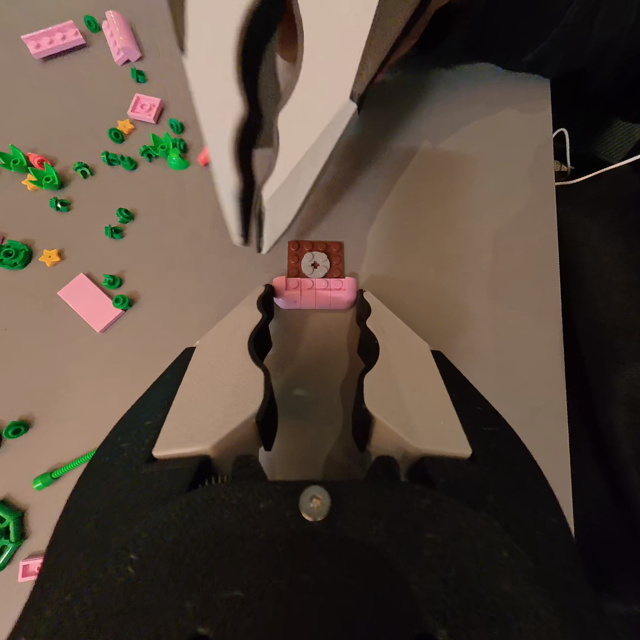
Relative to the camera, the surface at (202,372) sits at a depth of 8 cm.
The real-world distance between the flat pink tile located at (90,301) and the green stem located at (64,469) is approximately 8 cm.
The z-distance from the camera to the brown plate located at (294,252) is 15 cm.
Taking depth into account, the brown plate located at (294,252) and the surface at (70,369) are 13 cm apart.
